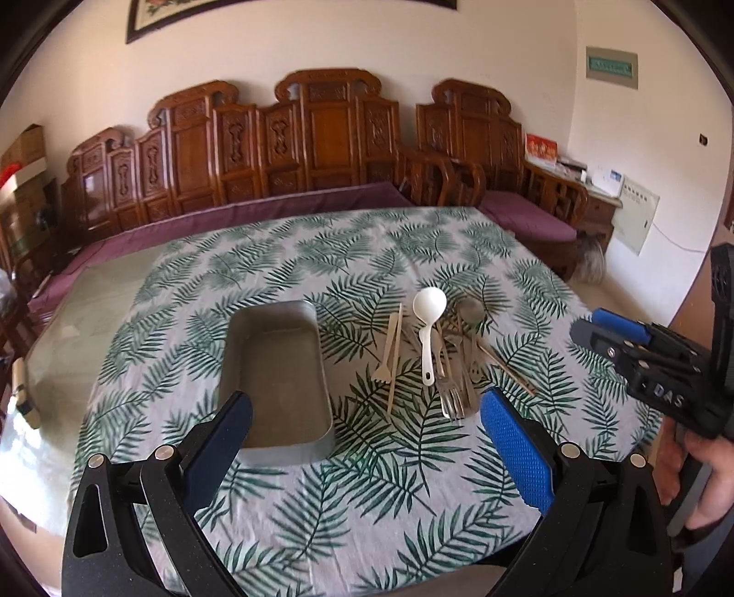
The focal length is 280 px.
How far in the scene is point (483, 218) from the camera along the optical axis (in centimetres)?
76.9

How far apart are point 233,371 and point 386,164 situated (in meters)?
1.28

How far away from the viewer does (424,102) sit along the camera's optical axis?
116.5 cm

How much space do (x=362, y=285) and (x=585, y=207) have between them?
125.9 centimetres

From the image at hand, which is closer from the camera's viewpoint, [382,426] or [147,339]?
[382,426]

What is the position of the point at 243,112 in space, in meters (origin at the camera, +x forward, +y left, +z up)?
(1.002, 0.586, 0.955)

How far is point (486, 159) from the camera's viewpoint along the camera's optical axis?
1.32m

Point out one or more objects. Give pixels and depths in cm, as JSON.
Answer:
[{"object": "metal tray", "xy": [275, 372], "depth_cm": 35.0}, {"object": "leaf-print tablecloth", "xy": [367, 496], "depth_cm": 23.7}]

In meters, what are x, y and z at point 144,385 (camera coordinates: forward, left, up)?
(0.313, 0.329, -0.109)

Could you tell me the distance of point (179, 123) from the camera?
92.5 cm

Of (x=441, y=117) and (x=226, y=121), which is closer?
(x=226, y=121)

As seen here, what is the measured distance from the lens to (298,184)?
48.57 inches

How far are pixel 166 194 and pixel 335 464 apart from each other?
1.49 metres

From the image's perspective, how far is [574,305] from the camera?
470 millimetres

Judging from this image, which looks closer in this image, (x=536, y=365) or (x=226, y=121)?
(x=536, y=365)

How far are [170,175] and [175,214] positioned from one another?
212mm

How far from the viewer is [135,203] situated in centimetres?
103.8

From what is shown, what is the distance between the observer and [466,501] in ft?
0.75
